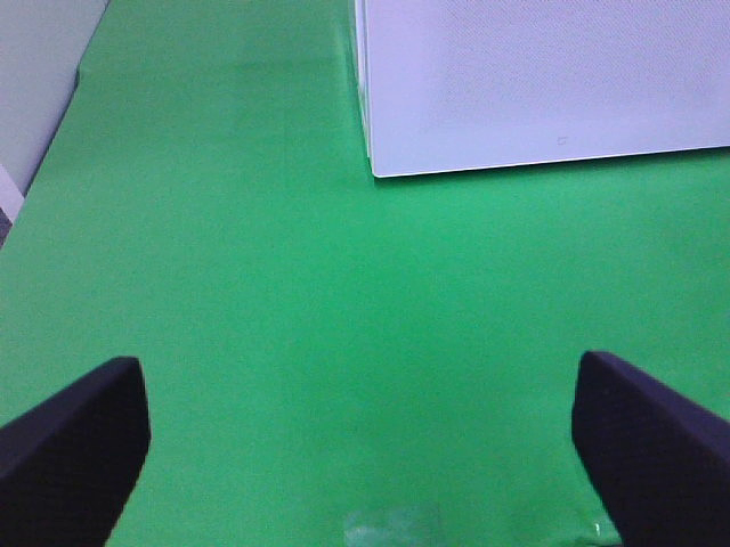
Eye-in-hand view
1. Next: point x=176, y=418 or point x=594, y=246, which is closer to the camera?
point x=176, y=418
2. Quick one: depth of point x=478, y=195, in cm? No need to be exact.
55 cm
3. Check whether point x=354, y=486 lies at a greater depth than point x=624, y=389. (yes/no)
yes
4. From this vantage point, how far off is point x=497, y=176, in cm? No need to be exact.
56 cm
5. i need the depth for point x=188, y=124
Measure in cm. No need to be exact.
65 cm
